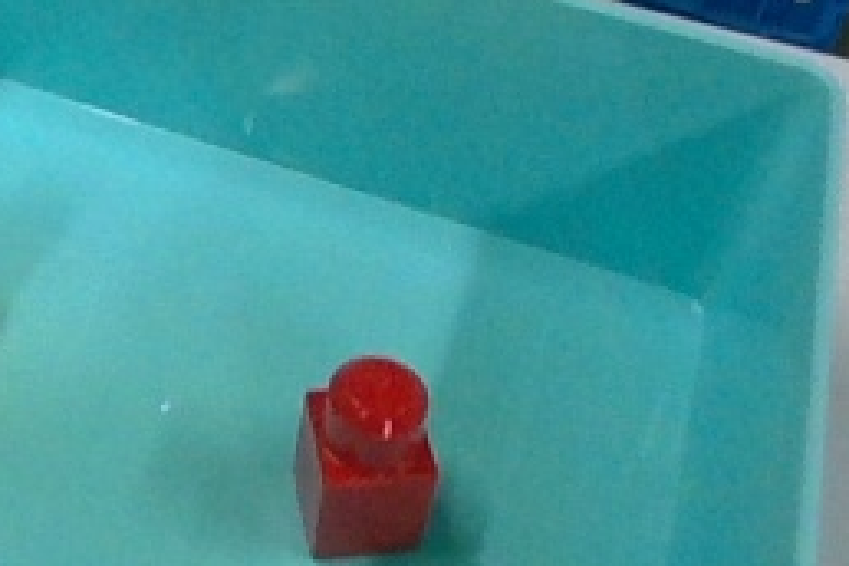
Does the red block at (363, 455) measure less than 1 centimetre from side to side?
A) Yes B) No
B
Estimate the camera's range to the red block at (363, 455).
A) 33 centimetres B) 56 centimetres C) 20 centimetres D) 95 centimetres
A
